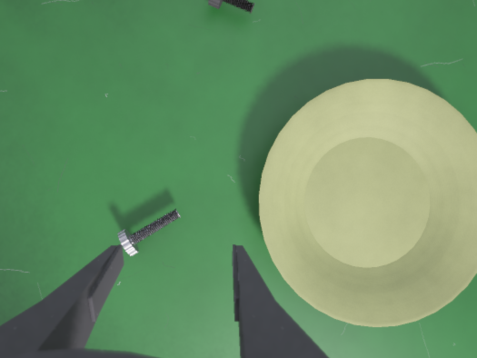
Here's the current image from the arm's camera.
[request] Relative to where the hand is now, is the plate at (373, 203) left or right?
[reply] Right
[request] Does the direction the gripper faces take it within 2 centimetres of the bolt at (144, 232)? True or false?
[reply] False
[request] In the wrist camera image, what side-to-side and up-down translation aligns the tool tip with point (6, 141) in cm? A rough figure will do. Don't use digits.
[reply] Fourteen centimetres left and two centimetres up
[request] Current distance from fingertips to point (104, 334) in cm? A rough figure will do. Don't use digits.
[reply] Fifteen centimetres
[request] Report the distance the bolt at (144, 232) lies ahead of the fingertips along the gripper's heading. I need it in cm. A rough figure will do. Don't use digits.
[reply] Nine centimetres
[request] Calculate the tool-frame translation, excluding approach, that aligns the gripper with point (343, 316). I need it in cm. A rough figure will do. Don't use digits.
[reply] Ten centimetres right and nine centimetres down
